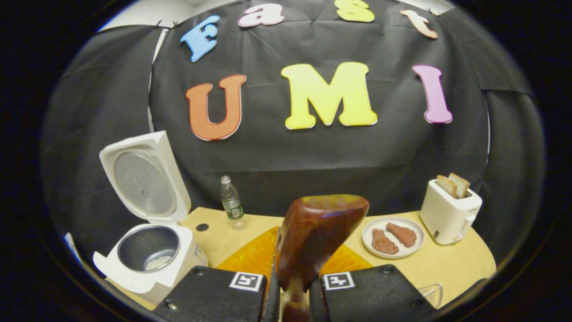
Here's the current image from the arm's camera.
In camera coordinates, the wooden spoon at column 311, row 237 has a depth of 5.6 centimetres.
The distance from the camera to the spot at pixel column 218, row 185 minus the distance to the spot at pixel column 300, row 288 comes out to 65.7 centimetres.
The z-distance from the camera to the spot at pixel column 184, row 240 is 28.9 centimetres.
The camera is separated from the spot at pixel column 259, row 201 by 72.0 centimetres.
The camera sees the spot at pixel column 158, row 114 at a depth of 63.8 centimetres.
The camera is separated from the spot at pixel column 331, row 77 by 57.9 centimetres.
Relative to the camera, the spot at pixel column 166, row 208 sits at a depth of 31.6 centimetres.
